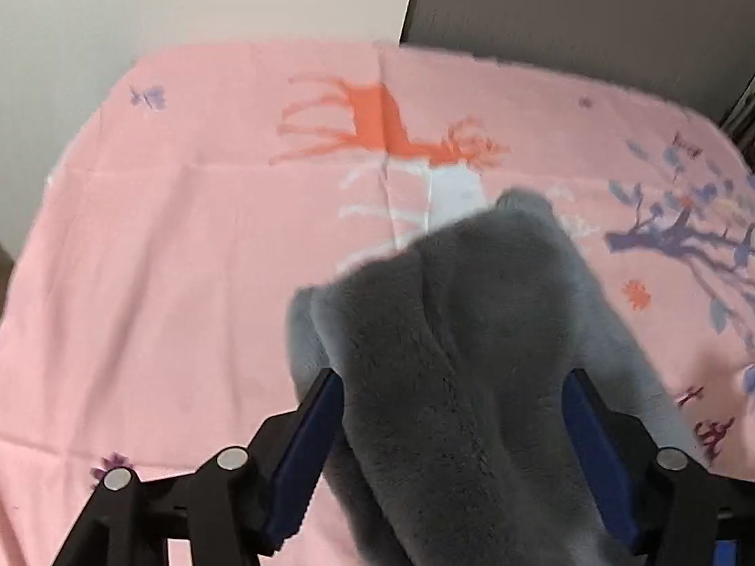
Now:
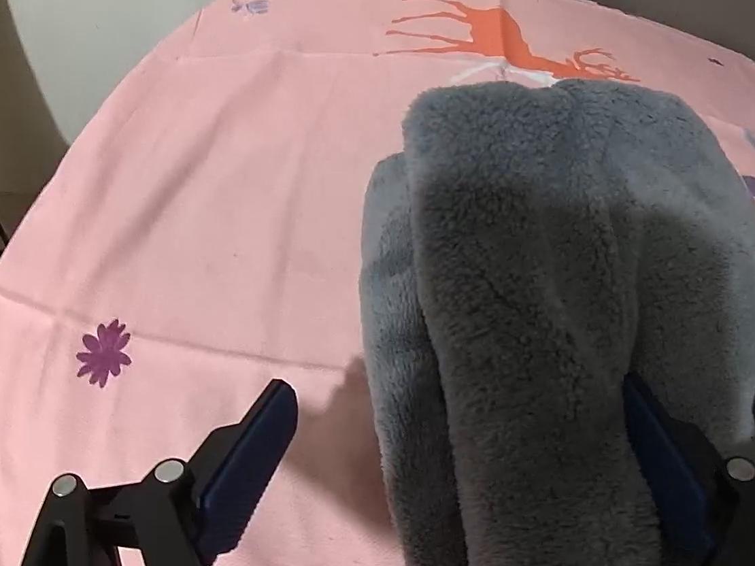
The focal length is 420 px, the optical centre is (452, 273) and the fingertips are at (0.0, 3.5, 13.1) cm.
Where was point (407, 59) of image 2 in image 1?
[300, 167]
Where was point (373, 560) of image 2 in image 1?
out of view
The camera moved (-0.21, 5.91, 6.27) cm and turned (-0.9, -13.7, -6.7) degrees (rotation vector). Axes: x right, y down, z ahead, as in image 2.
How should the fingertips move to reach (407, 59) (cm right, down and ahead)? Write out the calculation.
Same point in image 1: (300, 167)
Lens distortion: too large to triangulate
Depth ≈ 30.1 cm
Right of the camera ≈ -3.5 cm
Down from the camera ≈ -17.0 cm
From the fingertips = (right, down, depth) - fingertips = (-3.5, -17.0, 30.1) - (0.0, 3.5, 13.1) = (-3.5, -20.5, 17.0) cm
If I closed now, would that point be between the fingertips? no
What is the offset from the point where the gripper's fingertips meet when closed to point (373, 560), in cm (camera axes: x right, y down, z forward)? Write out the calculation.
Same point in image 1: out of view, so can't triangulate
Depth ≈ 11.9 cm
Right of the camera ≈ -2.7 cm
Down from the camera ≈ 10.0 cm
From the fingertips = (right, down, depth) - fingertips = (-2.7, 10.0, 11.9) - (0.0, 3.5, 13.1) = (-2.7, 6.5, -1.2) cm
If I closed now, would that point be between the fingertips? no
